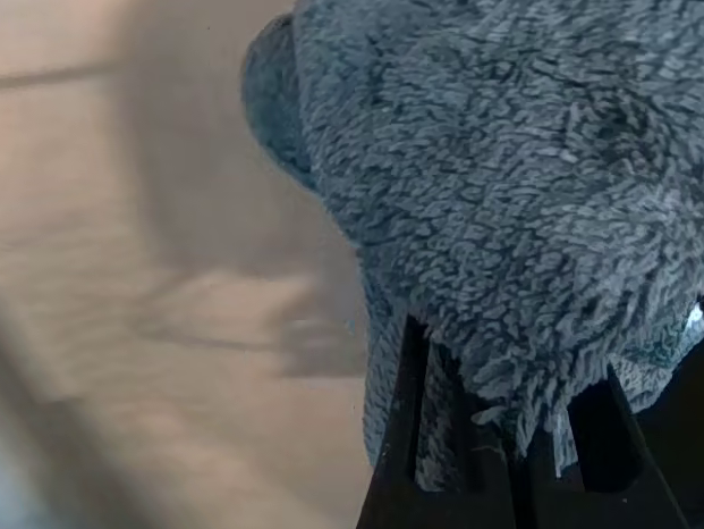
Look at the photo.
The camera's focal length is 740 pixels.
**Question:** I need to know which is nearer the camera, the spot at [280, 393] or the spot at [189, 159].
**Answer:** Comparing how far the spot at [280, 393] and the spot at [189, 159] are from the camera, the nearer is the spot at [189, 159].

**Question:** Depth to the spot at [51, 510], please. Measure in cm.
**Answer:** Judging by eye, the spot at [51, 510] is 53.3 cm from the camera.

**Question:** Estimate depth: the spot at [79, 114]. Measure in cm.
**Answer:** In this image, the depth of the spot at [79, 114] is roughly 43.9 cm.

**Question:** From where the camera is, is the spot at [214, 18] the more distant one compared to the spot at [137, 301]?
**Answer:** nope

